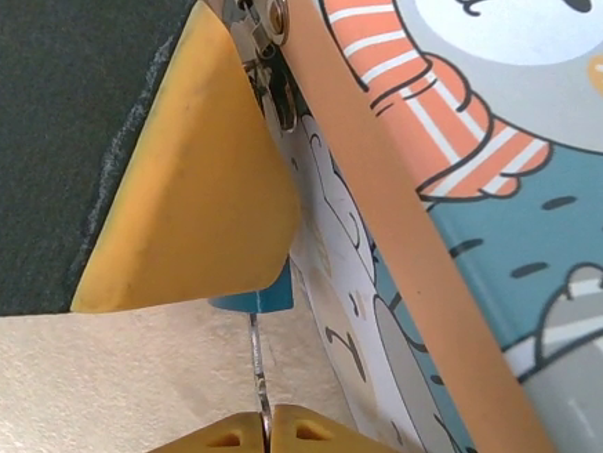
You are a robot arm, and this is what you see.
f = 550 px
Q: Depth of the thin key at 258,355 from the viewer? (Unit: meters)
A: I'd estimate 0.137 meters.
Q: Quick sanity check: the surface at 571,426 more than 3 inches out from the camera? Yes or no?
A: No
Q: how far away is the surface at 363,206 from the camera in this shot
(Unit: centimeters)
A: About 6.4 centimeters.
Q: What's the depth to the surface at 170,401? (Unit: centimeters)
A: Looks like 13.6 centimeters.
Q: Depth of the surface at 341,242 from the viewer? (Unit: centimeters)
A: That's 8.2 centimeters.
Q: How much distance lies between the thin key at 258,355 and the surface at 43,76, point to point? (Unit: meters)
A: About 0.100 meters apart.
